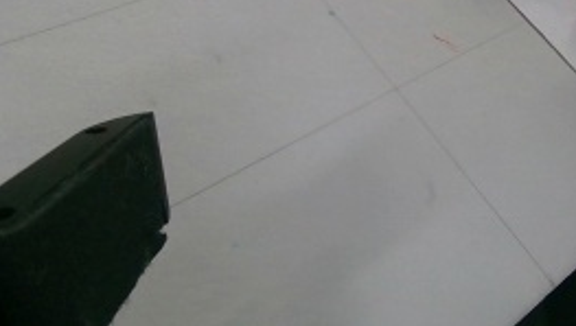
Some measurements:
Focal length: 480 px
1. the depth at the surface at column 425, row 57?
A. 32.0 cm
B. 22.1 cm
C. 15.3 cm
B
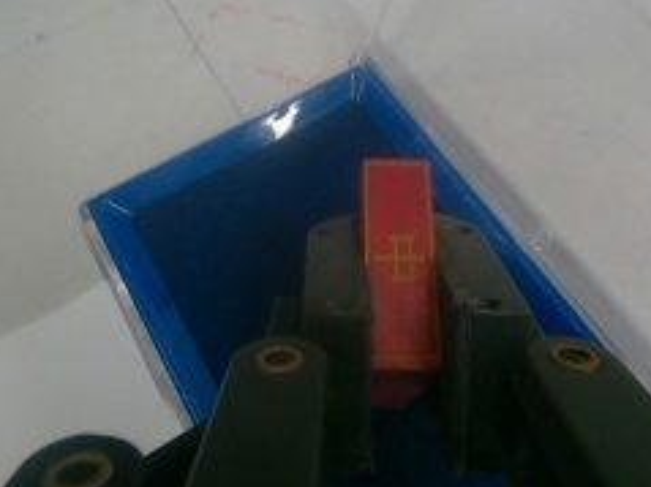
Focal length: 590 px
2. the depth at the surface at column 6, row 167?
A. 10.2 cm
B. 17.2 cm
B
